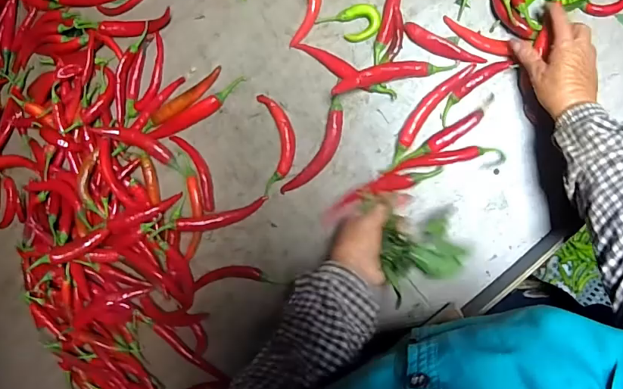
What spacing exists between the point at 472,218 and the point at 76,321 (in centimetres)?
58.0

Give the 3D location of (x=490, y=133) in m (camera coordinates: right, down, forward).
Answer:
(0.212, -0.072, 0.524)

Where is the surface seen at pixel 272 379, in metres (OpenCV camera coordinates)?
(-0.040, 0.157, 0.377)

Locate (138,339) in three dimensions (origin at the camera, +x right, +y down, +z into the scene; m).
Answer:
(-0.276, 0.224, 0.666)

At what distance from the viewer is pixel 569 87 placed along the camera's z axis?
1.356 ft

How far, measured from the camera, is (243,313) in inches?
24.32

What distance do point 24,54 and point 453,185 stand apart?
0.719 metres

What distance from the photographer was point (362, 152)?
569 millimetres

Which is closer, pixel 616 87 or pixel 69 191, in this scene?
pixel 616 87

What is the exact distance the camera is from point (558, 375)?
0.228 m

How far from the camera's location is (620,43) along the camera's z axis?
474 mm

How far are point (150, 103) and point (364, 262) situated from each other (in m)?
0.371

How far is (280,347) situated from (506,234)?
0.309 metres

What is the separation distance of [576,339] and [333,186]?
374 millimetres

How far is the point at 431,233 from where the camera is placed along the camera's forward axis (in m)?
0.546

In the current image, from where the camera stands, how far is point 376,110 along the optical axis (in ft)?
1.843

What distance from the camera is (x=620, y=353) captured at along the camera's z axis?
0.224m

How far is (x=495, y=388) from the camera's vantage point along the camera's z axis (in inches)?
9.45

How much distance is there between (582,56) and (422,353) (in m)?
0.351
